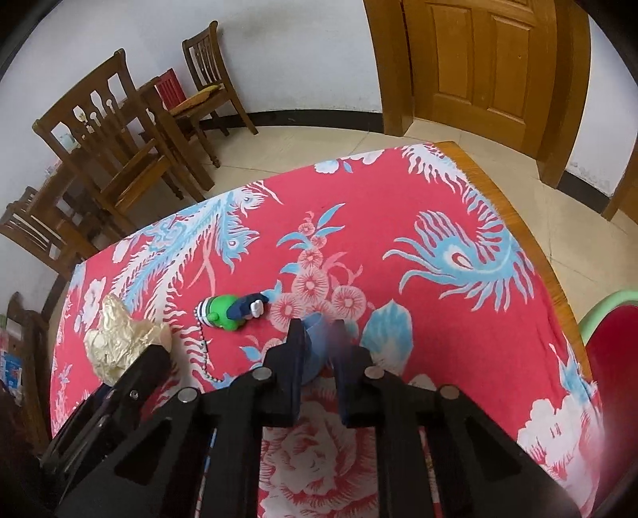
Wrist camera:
Prompt: Does the spot at (319, 301) lie beyond 7.5 cm of the camera?
Response: yes

Prompt: Does the spot at (368, 301) lie beyond 8 cm of the camera?
Response: yes

Prompt: Does the spot at (167, 122) lie beyond 150 cm of the camera?
Response: no

Prompt: Does the spot at (210, 238) lie beyond 33 cm of the camera?
Response: no

Prompt: Does the spot at (440, 253) lie beyond 8 cm of the camera?
Response: yes

Prompt: Does the spot at (287, 399) lie beyond 4.1 cm of the camera?
Response: yes

Prompt: Estimate how far the spot at (319, 301) lies from the spot at (368, 301) in the physical scene. Give it in centimeters.
Response: Roughly 2.9 cm.

Prompt: Tell me the distance from the viewpoint to the spot at (416, 341). Give it in centimeters.
Response: Depth: 11.7 cm.

